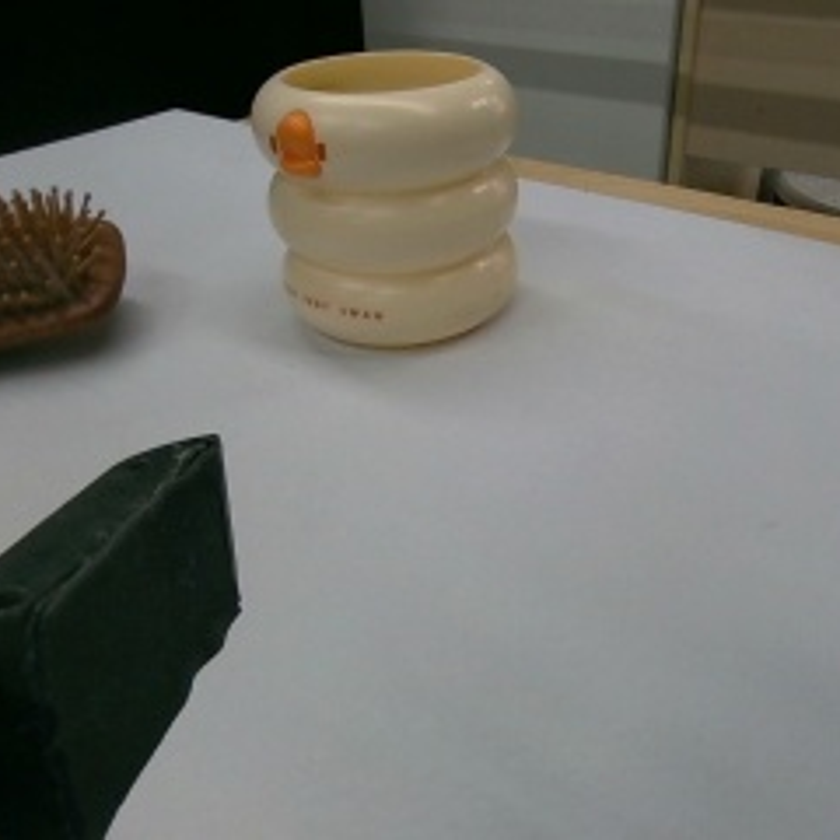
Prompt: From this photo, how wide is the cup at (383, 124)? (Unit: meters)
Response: 0.097 m

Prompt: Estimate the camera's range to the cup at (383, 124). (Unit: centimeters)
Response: 25.8 cm

